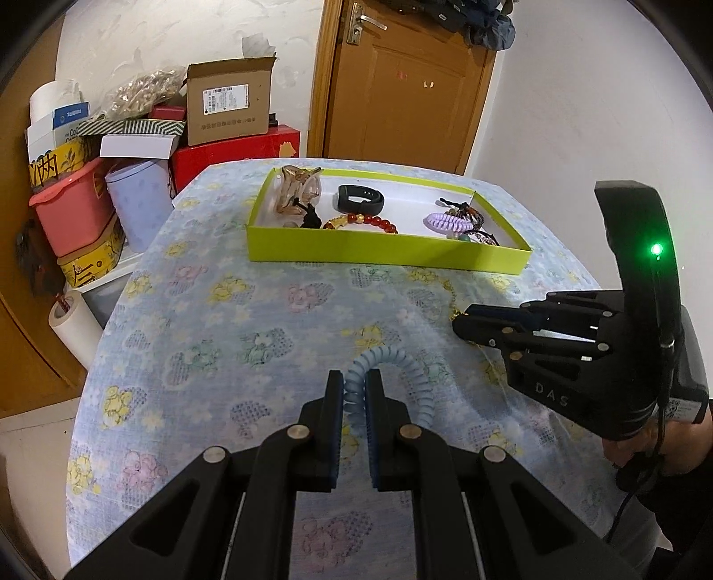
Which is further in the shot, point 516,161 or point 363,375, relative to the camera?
point 516,161

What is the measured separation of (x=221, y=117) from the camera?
56.0cm

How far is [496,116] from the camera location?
1065 millimetres

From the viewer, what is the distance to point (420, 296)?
0.693ft

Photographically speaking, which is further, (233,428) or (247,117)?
(247,117)

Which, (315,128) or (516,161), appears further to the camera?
(516,161)

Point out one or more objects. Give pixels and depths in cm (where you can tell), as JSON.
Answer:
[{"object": "lime-green shallow cardboard tray", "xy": [383, 254], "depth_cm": 22.6}, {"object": "pale blue spiral hair tie", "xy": [392, 379]}, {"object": "floral blue tablecloth", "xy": [214, 321], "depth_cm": 16.9}, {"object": "gold chain bracelet", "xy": [451, 300]}, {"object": "pink plastic bin", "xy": [74, 208]}]

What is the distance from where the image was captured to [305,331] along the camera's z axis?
17.5 centimetres

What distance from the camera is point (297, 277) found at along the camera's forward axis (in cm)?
20.9

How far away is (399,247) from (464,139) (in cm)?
136.7

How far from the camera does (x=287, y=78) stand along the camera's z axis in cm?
67.1

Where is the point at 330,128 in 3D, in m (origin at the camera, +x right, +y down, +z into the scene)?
(-0.081, -0.657, 0.856)

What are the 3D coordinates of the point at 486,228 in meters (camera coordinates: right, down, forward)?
(0.175, -0.102, 0.317)

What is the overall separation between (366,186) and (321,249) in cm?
15.8

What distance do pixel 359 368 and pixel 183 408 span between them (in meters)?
0.10

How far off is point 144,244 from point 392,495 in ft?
2.68

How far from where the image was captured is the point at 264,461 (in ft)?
0.21

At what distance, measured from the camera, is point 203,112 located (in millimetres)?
521
